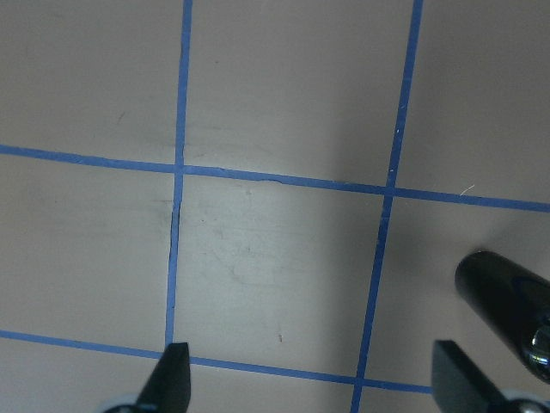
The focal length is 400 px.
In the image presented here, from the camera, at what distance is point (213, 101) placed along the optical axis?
44.2 cm

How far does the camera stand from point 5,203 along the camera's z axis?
0.479m

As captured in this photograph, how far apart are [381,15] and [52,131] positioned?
15.31 inches

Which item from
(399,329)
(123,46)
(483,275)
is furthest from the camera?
(399,329)

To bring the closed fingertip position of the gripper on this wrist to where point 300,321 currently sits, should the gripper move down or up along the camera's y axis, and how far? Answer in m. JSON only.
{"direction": "down", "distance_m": 0.081}

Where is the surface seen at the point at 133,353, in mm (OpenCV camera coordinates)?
(-184, 187, 504)

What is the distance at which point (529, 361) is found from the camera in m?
0.314

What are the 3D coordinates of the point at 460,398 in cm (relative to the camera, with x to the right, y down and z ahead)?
(5.6, 6.0, 12.3)

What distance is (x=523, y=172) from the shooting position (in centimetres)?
43.6

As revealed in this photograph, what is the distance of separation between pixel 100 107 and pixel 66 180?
0.315 feet

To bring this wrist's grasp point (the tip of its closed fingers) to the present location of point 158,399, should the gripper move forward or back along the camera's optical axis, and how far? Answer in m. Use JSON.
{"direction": "back", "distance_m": 0.049}

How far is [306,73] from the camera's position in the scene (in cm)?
43.1

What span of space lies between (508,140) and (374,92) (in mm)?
155

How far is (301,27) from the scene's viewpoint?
0.423m

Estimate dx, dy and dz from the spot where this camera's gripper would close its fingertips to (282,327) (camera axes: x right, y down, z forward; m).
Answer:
(-0.008, 0.090, 0.325)

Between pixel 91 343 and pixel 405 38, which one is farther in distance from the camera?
pixel 91 343

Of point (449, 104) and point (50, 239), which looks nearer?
point (449, 104)

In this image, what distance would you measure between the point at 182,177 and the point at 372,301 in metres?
0.267

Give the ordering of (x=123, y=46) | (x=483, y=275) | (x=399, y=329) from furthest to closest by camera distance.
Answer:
(x=399, y=329), (x=123, y=46), (x=483, y=275)

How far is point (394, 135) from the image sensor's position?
437 millimetres

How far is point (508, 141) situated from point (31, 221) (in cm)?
55.9

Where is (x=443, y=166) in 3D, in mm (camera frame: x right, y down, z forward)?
(182, -44, 440)

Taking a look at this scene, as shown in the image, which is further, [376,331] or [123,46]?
[376,331]

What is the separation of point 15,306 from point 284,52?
17.91 inches

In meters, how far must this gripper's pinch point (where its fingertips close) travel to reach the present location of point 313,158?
0.309

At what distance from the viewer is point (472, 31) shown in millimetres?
414

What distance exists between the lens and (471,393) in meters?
0.116
